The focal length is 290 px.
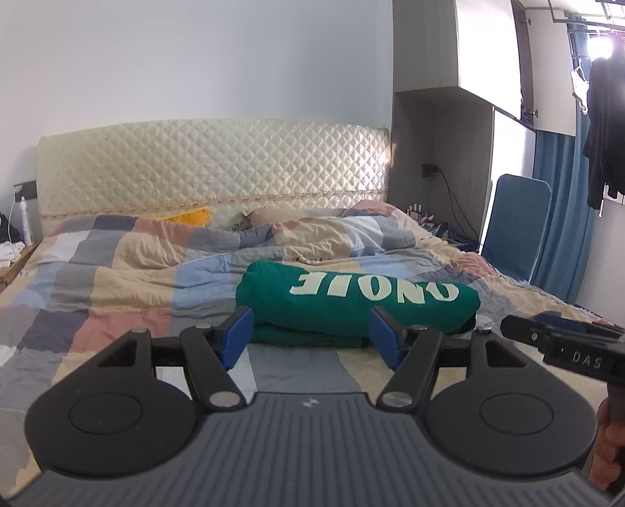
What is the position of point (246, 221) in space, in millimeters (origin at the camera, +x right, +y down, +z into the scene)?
(-285, -107, 1252)

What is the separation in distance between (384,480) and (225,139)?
126.7cm

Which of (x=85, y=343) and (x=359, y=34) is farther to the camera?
(x=359, y=34)

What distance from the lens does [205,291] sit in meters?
0.73

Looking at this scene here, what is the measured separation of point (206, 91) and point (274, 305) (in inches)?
42.71

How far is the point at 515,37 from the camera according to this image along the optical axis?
3.867ft

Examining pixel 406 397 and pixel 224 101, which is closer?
pixel 406 397

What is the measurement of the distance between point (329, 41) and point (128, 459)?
168.4 centimetres

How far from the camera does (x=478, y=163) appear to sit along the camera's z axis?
143.7cm

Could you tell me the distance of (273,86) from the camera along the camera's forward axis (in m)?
1.25

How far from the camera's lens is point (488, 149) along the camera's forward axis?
1354 mm

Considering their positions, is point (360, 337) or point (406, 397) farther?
point (360, 337)

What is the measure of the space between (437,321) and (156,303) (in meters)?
0.64

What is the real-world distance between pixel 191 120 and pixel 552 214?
7.881 feet

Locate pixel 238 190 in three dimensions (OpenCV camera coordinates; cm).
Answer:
(-31.5, -23.7, 122.3)

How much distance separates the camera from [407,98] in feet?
4.93

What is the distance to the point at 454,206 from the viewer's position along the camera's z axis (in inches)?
64.45

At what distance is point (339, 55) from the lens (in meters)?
1.32

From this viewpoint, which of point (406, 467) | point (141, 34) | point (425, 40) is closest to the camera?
point (406, 467)

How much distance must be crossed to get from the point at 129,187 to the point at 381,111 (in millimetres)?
1364

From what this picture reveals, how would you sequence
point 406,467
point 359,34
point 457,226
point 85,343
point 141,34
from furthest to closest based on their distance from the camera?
point 457,226, point 359,34, point 141,34, point 85,343, point 406,467

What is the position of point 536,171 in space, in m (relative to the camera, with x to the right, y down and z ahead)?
(1.688, -0.559, 1.674)

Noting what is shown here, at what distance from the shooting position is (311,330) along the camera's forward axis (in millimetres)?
534
